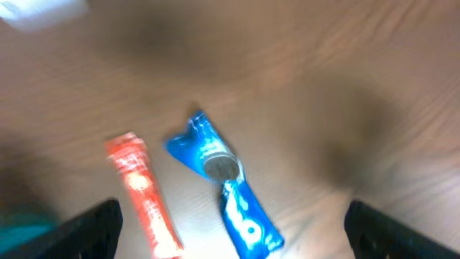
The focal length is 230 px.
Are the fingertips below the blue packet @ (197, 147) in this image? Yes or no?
yes
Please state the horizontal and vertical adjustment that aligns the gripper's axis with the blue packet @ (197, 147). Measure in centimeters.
3.9 centimeters left, then 6.1 centimeters down
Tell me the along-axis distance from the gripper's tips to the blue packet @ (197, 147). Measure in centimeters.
15.7 centimeters
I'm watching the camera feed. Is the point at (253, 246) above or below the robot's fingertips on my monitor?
below
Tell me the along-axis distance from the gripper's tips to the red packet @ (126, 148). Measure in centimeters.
16.2 centimeters
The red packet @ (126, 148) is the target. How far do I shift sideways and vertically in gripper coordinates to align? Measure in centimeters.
12.2 centimeters left, then 6.7 centimeters down
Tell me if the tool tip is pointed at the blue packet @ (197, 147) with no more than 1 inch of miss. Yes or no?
no
